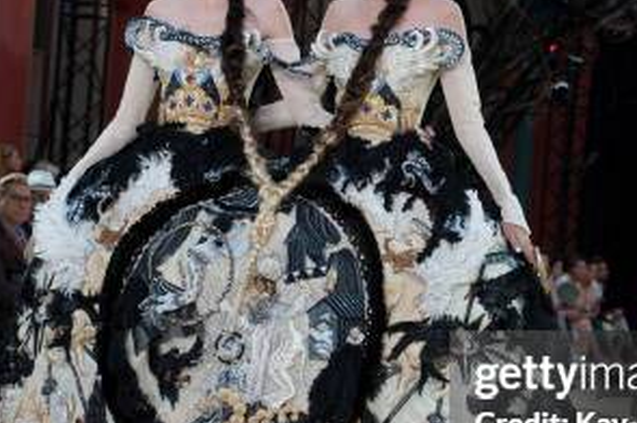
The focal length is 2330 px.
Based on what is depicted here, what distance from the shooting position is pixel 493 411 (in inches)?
203

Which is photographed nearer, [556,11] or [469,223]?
[469,223]

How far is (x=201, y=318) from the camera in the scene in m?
5.35

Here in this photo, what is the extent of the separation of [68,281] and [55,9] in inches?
531

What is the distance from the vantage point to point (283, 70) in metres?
5.63

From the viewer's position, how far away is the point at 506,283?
5.22m

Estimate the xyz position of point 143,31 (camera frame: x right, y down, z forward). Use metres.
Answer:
(-0.43, -0.44, 5.71)

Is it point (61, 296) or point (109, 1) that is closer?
point (61, 296)

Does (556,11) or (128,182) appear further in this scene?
(556,11)

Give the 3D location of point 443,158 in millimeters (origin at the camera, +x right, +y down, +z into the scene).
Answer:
(291, -123, 5400)

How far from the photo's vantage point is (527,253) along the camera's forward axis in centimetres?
526

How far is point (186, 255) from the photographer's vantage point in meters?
5.42

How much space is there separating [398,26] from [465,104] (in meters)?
0.24

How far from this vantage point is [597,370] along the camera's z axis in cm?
603

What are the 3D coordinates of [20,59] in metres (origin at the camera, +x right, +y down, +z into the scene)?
(-2.24, -1.14, 17.52)

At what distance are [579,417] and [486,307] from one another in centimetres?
34

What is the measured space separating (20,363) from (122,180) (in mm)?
500

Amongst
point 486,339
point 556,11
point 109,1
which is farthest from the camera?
point 109,1

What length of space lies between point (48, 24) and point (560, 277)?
4913 millimetres

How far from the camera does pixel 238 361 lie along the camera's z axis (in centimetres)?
530

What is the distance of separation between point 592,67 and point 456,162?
51.0 ft

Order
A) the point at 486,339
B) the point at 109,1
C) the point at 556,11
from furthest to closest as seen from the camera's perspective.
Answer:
the point at 109,1 → the point at 556,11 → the point at 486,339

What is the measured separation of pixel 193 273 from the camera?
540cm
